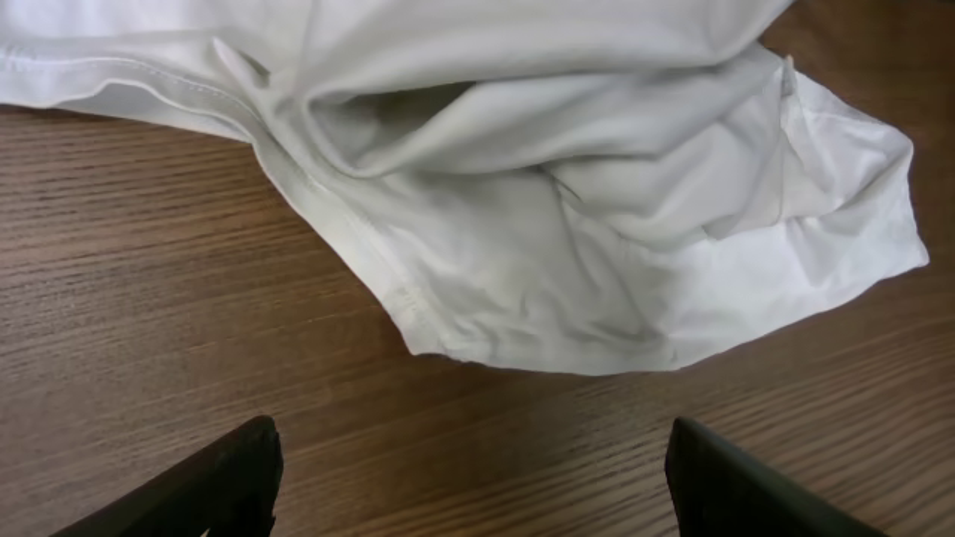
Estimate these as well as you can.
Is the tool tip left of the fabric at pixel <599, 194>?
yep

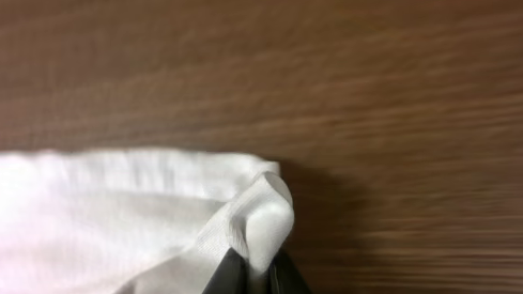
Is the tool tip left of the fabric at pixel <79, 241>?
nope

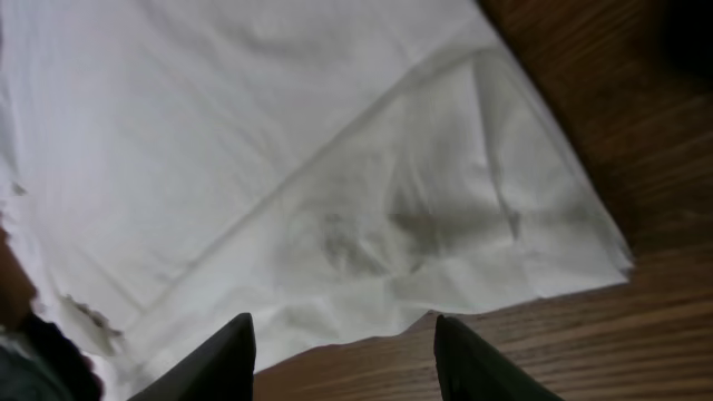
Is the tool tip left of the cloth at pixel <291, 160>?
nope

